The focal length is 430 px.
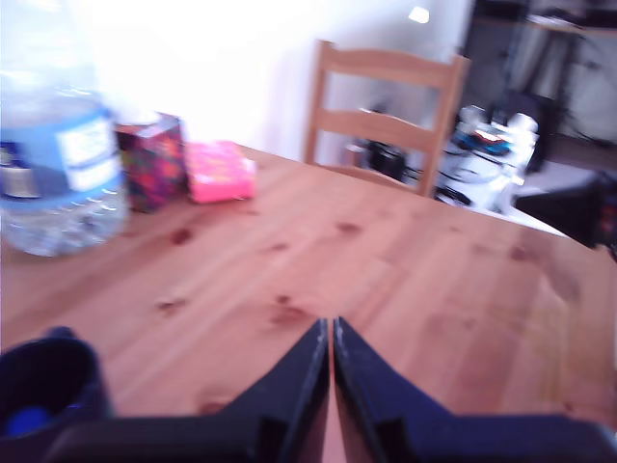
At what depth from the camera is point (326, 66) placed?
0.978 meters

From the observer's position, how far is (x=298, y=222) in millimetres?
632

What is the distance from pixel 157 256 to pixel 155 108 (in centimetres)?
31.0

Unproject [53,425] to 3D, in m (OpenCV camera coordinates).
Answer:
(-0.150, 0.111, 0.254)

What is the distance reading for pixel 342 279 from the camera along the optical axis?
52.6 centimetres

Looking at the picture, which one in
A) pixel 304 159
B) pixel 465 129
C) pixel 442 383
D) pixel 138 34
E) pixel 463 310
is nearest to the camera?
pixel 442 383

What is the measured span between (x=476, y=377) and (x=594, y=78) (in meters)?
3.110

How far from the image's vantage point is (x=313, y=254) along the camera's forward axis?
0.566 m

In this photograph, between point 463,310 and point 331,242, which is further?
point 331,242

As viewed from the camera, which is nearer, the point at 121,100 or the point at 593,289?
the point at 593,289

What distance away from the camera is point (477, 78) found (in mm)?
2589

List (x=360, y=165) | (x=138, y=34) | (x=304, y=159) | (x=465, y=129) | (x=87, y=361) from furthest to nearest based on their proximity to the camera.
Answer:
(x=465, y=129) → (x=360, y=165) → (x=304, y=159) → (x=138, y=34) → (x=87, y=361)

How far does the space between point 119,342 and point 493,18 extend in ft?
8.752

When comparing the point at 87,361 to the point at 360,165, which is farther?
the point at 360,165

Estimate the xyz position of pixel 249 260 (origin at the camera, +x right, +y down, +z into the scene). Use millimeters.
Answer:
(-79, 33, 551)

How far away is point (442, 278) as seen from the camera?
532 mm

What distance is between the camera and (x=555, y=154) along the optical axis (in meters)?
3.007

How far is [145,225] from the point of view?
0.617 m

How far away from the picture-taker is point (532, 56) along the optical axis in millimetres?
2657

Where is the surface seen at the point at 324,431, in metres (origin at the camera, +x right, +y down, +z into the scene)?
(0.003, 0.050, 0.112)

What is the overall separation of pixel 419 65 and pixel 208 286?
0.655 m

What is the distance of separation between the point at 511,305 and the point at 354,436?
459 millimetres

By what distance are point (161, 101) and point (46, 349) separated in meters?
0.536
